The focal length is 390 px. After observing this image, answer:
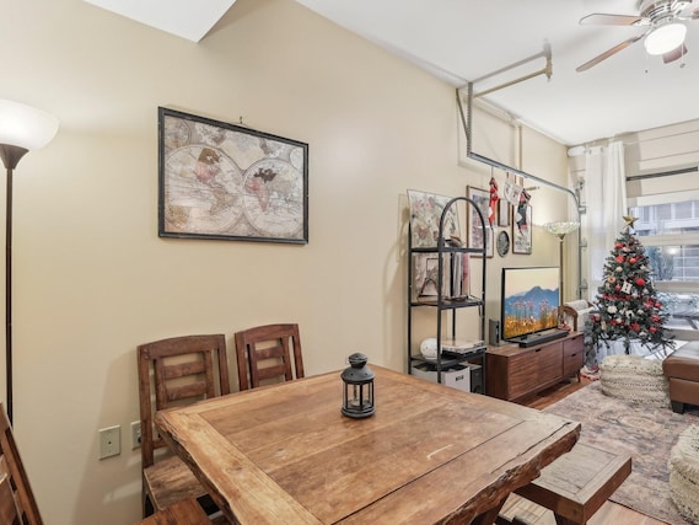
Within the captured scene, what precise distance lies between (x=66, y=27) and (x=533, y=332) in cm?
418

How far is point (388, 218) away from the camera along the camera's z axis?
294 centimetres

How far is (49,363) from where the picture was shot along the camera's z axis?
1642 mm

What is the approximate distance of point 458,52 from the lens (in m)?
2.94

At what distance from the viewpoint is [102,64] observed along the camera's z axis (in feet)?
5.77

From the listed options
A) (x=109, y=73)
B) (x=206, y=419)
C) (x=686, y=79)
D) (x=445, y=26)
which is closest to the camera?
(x=206, y=419)

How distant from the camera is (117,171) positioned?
179 cm

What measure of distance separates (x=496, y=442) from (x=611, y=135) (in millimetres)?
5189

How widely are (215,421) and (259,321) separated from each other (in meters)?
0.91

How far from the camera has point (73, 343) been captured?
1690 mm

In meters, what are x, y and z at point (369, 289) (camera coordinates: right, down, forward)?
(0.14, 0.20, 2.81)

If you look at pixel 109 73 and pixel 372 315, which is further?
pixel 372 315

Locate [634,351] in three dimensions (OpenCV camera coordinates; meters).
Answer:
(3.48, 1.08, 4.66)

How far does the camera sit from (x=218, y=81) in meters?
2.08

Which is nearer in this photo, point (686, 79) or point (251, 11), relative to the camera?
point (251, 11)

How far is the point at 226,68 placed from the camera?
212 cm

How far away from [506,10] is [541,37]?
1.56ft

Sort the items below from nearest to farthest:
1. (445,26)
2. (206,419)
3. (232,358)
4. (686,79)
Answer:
(206,419) < (232,358) < (445,26) < (686,79)

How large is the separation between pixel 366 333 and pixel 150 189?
5.41ft

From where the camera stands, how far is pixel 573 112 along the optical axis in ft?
13.5

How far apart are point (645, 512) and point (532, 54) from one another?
307cm

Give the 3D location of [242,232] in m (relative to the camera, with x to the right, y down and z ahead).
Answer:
(-0.58, -0.16, 2.14)

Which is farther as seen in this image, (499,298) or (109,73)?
(499,298)
